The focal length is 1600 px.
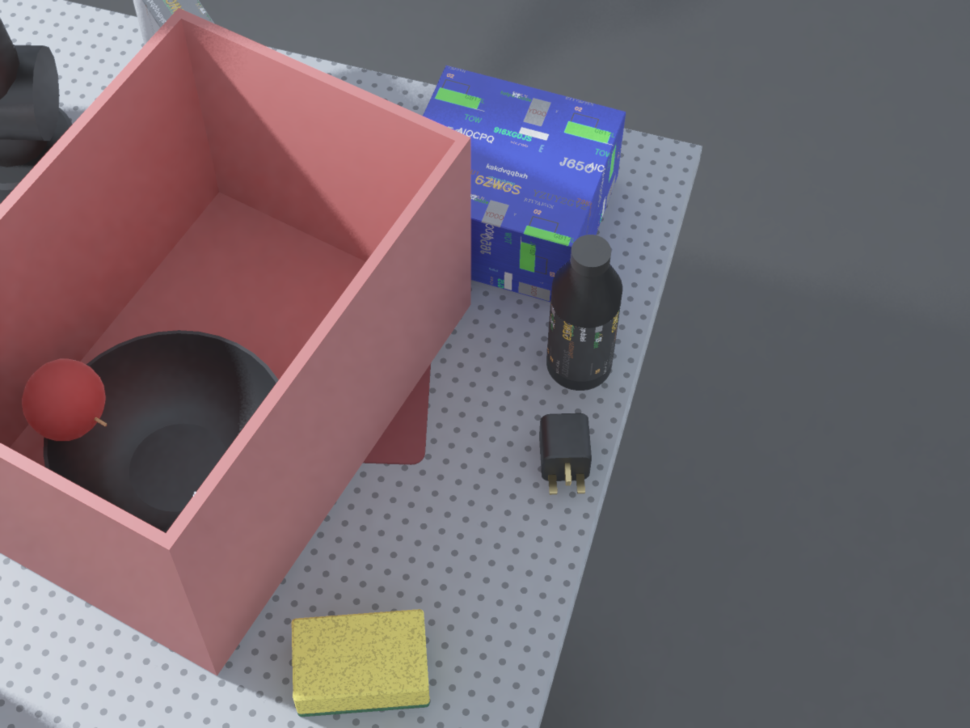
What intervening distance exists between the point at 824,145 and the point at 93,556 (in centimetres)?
150.5

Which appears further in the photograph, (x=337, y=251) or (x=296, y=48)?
(x=296, y=48)

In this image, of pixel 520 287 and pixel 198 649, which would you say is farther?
pixel 520 287

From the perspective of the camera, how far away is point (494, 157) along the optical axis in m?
1.329

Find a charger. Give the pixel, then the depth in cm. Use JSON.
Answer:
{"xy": [565, 450], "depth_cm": 124.1}

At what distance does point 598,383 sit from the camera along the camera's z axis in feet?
4.316

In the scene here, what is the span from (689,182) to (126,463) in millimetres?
552

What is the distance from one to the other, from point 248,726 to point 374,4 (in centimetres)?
152.8

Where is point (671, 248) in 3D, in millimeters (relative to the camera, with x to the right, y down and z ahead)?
(162, -100, 1394)

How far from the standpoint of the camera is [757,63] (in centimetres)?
240.0

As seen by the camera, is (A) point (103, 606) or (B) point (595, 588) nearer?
(A) point (103, 606)

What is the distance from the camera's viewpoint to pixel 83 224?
1233mm

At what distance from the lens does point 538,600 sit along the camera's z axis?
1220 millimetres

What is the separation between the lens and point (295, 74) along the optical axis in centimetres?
121.0

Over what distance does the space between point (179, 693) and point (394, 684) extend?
165 millimetres

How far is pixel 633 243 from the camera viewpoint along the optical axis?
1.396 metres

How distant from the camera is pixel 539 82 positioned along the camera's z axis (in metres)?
2.378

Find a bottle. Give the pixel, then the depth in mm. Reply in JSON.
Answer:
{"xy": [584, 316], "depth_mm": 1223}

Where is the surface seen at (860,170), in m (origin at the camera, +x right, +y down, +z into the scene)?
(0.539, -0.278, 2.295)
